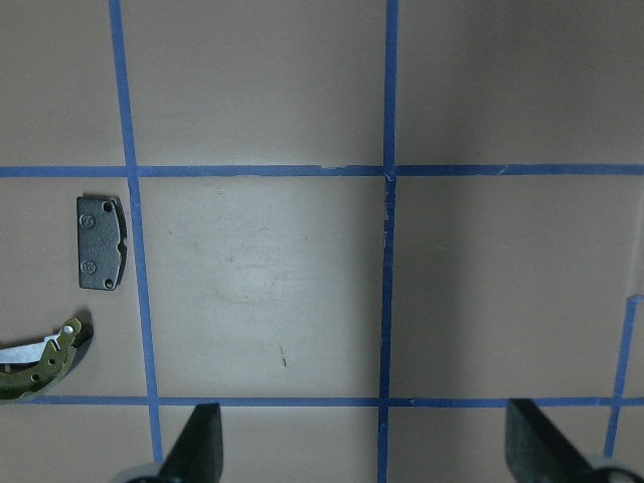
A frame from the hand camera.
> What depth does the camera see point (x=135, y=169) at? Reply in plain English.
The camera is 17.1 inches from point (x=135, y=169).
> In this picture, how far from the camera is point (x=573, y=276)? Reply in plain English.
Looks like 17.8 inches.
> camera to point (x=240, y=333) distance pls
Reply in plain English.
Roughly 18.5 inches from the viewpoint.
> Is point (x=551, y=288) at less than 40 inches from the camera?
yes
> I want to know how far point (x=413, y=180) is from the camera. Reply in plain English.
Its depth is about 17.0 inches.
